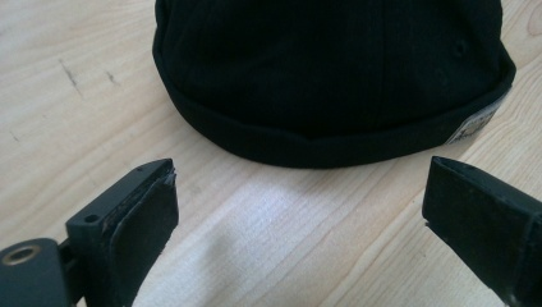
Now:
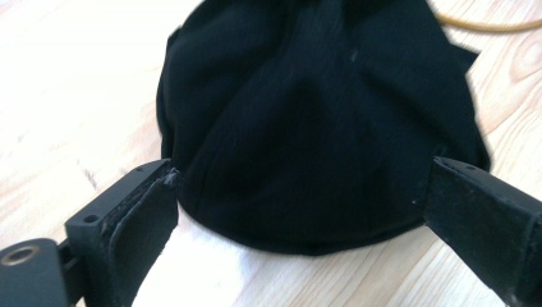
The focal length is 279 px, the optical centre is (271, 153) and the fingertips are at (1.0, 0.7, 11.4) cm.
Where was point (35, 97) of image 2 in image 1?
out of view
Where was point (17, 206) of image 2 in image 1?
out of view
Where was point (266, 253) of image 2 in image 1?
[256, 164]
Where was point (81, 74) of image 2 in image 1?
out of view
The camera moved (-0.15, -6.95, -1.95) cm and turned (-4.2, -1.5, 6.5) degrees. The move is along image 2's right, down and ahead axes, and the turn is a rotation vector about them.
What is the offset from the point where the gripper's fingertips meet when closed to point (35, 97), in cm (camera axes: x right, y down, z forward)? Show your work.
Same point in image 1: out of view, so can't triangulate
Depth ≈ 24.3 cm
Right of the camera ≈ -20.8 cm
Down from the camera ≈ -4.9 cm
Offset = (right, down, depth) - fingertips = (-20.8, -4.9, 24.3) - (1.0, 0.7, 11.4) = (-21.8, -5.6, 12.9) cm
Between the fingers? no
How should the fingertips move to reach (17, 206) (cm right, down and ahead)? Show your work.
Same point in image 1: out of view, so can't triangulate
Depth ≈ 20.4 cm
Right of the camera ≈ -18.8 cm
Down from the camera ≈ 3.9 cm
Offset = (right, down, depth) - fingertips = (-18.8, 3.9, 20.4) - (1.0, 0.7, 11.4) = (-19.8, 3.2, 9.0) cm
Between the fingers? no
